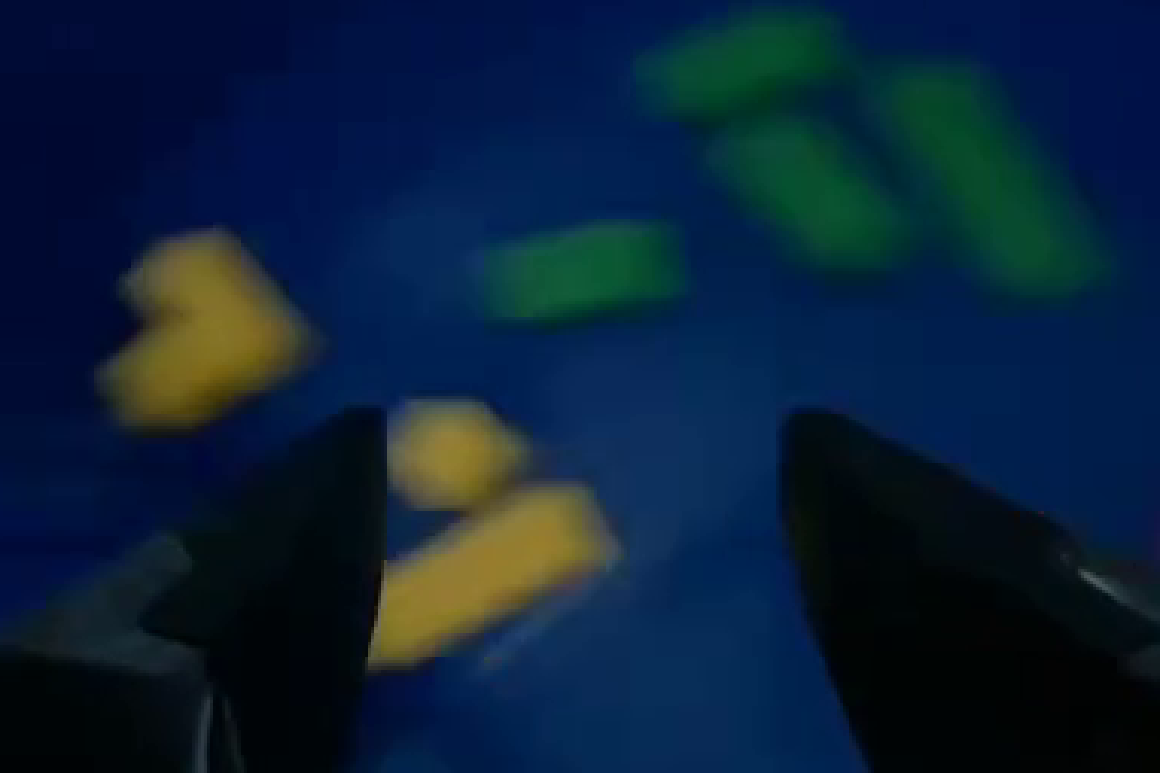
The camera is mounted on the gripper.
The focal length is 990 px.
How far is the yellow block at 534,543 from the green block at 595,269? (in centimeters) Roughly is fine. Straight line: 10 cm.
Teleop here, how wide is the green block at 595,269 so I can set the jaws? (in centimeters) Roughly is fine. About 3 cm.
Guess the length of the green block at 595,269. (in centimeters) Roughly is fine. It comes to about 8 cm.
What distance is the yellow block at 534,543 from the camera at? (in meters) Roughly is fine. Roughly 0.35 m.
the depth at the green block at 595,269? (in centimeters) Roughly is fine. The depth is 37 cm.
